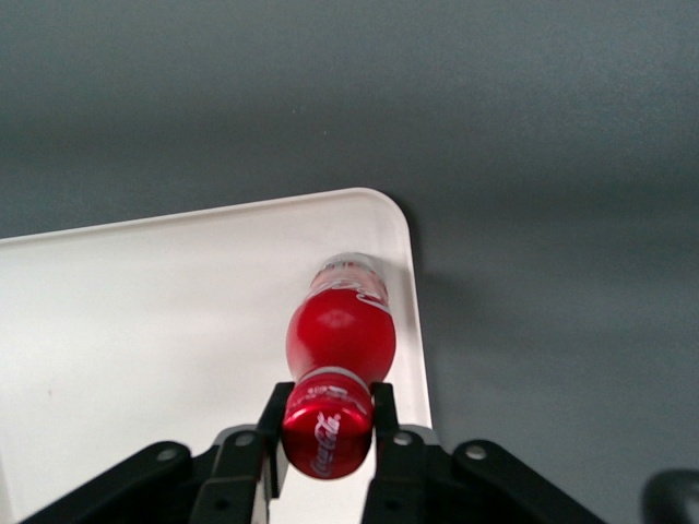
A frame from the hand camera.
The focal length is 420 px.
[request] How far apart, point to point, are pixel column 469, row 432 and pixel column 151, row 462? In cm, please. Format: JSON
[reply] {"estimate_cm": 25.5}
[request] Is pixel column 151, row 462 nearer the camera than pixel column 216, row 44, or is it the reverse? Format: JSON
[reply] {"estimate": "pixel column 151, row 462"}
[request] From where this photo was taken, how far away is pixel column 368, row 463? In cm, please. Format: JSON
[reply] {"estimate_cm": 31.3}
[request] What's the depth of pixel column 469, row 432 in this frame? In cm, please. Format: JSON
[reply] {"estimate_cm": 30.4}
